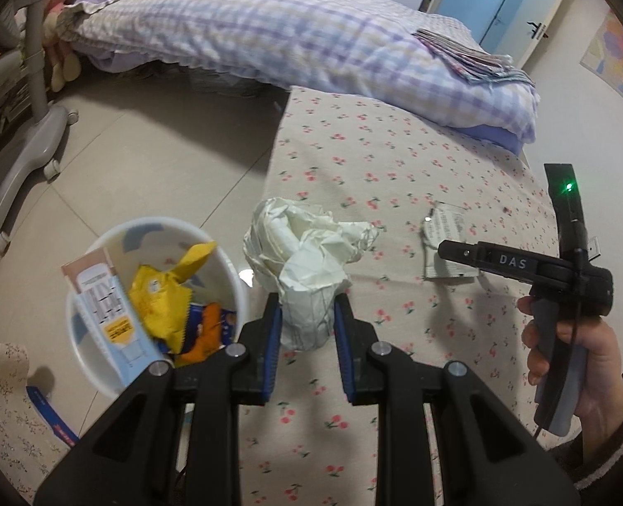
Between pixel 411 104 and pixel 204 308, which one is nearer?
pixel 204 308

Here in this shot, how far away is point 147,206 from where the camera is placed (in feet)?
1.74

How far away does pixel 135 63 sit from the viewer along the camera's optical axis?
20.58 inches

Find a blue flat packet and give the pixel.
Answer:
[49,420]

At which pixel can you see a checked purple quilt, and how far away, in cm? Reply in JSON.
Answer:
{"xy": [276, 32], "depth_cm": 35.7}

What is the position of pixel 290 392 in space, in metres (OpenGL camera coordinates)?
(-0.016, -0.109, -0.177)

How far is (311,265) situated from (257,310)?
10.8 centimetres

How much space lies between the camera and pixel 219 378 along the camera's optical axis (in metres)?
0.06

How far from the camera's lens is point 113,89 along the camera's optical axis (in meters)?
0.68

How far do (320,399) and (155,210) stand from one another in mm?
567

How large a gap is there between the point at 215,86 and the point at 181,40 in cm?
31.6

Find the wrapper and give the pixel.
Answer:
[446, 234]

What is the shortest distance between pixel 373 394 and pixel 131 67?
107.2 centimetres

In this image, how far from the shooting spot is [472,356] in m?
0.21

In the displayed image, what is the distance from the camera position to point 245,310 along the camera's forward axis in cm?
20.3

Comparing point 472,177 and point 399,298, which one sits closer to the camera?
point 399,298

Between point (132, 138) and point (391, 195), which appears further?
point (132, 138)

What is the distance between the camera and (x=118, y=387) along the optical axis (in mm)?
151

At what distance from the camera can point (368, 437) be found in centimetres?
16.4

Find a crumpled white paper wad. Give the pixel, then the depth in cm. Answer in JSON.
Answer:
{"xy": [305, 243], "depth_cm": 11.8}

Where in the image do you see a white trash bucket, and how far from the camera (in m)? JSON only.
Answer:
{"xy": [227, 265], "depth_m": 0.217}

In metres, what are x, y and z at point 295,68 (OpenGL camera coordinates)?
(-0.030, 0.353, -0.394)
